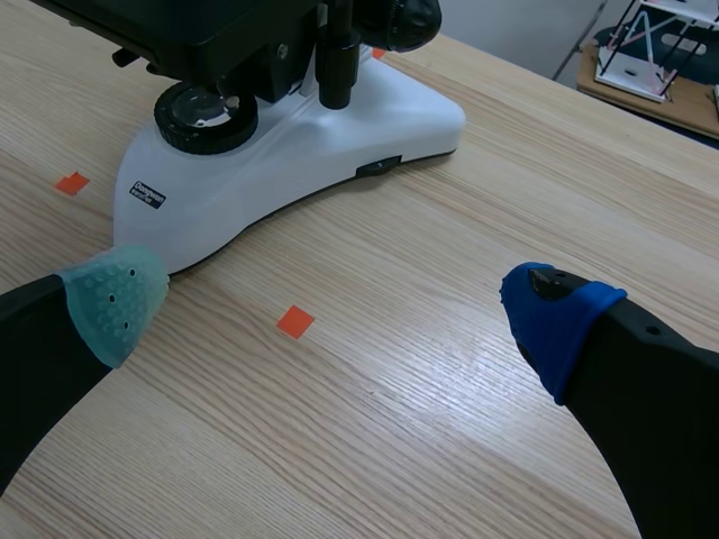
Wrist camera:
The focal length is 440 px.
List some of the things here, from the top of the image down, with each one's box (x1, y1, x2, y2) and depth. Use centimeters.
- white metal frame: [595, 0, 719, 102]; 97.1 cm
- orange tape square: [55, 172, 89, 197]; 34.2 cm
- orange tape square: [277, 305, 315, 339]; 30.2 cm

